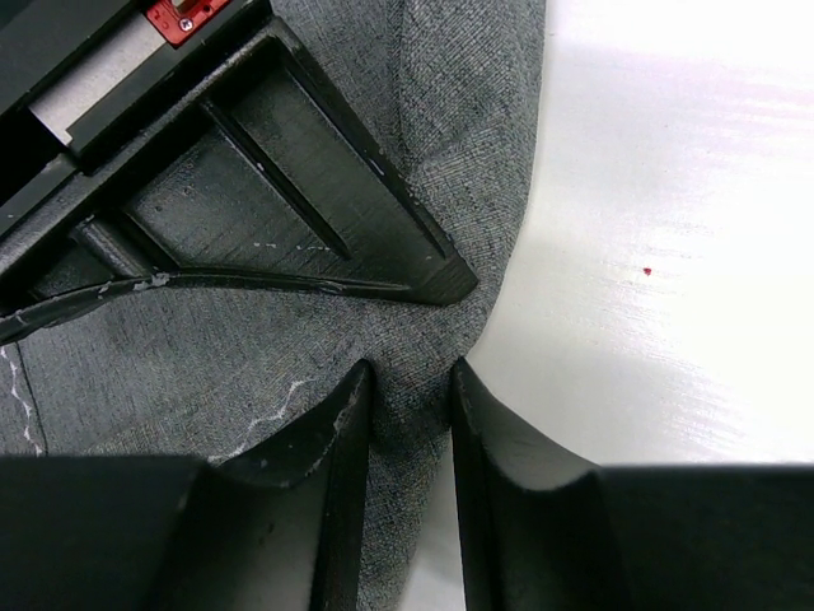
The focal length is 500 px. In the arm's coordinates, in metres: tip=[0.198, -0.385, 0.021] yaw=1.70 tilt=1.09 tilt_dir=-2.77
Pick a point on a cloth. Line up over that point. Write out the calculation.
Cloth: pixel (201, 369)
Spot straight below the gripper: (408, 370)
Error right in the picture ≈ -0.079 m
Error up in the picture ≈ 0.002 m
Picture right, in the arm's axes = (cos(yaw), sin(yaw)) = (cos(1.70), sin(1.70)) = (-0.129, 0.992)
Picture up, in the arm's axes = (-sin(yaw), cos(yaw)) = (-0.992, -0.129)
Move = error right · picture right + error up · picture up = -0.079 · (-0.129, 0.992) + 0.002 · (-0.992, -0.129) = (0.008, -0.079) m
New position = tip + move = (0.198, -0.385) + (0.008, -0.079) = (0.206, -0.464) m
Length of the move = √(0.008² + (-0.079)²) = 0.079 m
Lined up before moving (within 0.02 m)? 0.079 ≥ 0.02, so no
